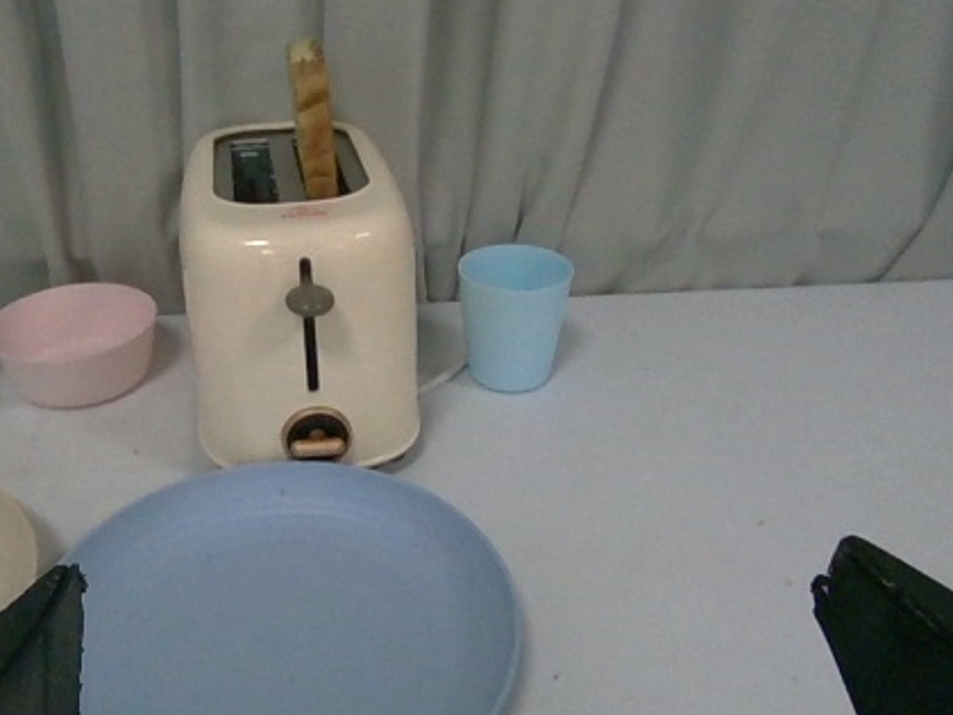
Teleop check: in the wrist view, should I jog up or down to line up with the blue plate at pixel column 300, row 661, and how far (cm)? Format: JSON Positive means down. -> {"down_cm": 26.2}
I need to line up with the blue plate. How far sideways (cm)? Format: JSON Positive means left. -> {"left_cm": 2.9}
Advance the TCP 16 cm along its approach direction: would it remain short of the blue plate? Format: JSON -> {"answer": true}
